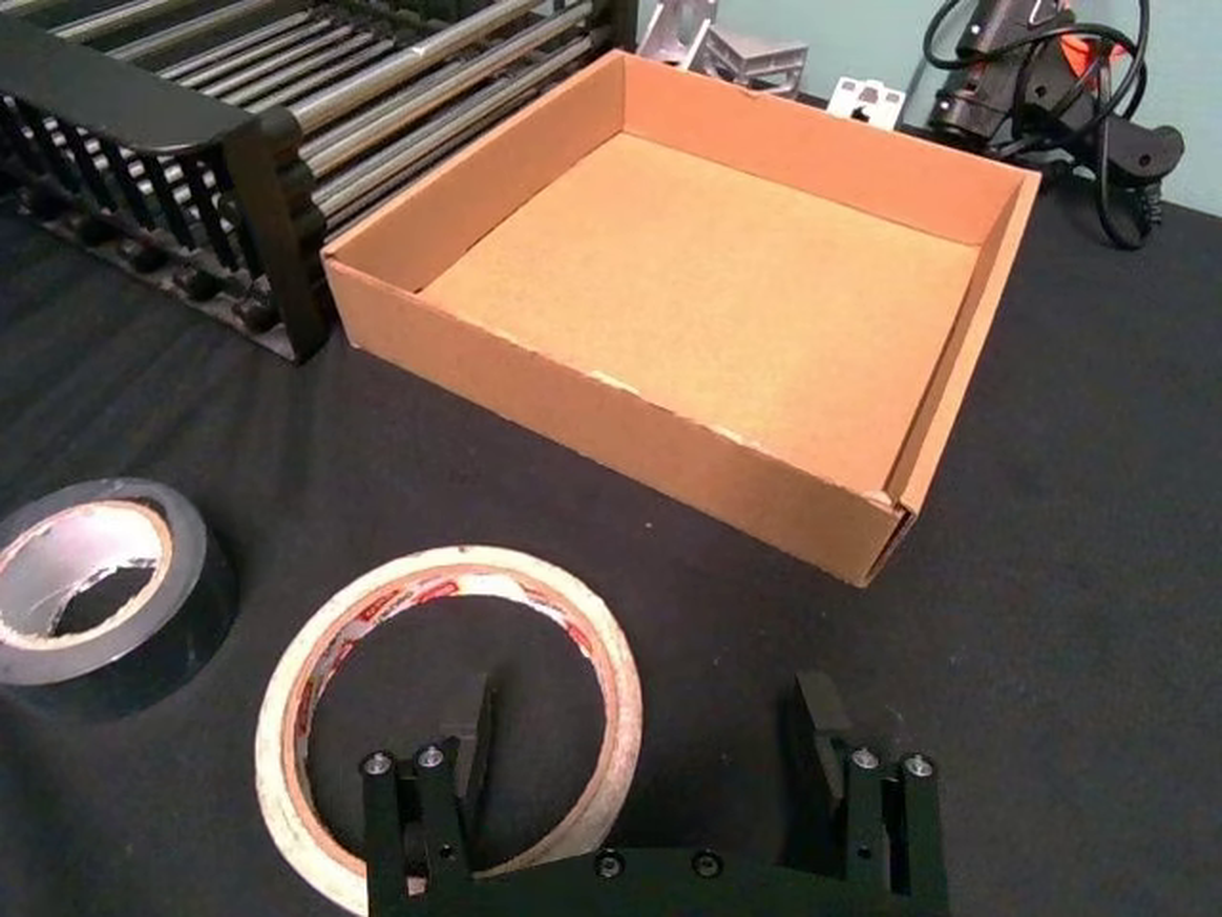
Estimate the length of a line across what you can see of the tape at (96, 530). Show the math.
Physical size ≈ 6.2 cm
Opposite edges: (117, 480), (117, 715)
Apparent size = 715 − 480 = 235 px
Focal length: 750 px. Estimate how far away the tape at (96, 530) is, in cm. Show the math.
Depth = focal length × physical size / apparent size = 750 × 6.2 / 235 = 19.8 cm
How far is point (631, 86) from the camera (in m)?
0.37
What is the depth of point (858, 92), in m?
0.37
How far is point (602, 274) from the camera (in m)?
0.31
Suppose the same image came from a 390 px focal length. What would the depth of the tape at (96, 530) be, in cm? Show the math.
Depth = focal length × physical size / apparent size = 390 × 6.2 / 235 = 10.3 cm
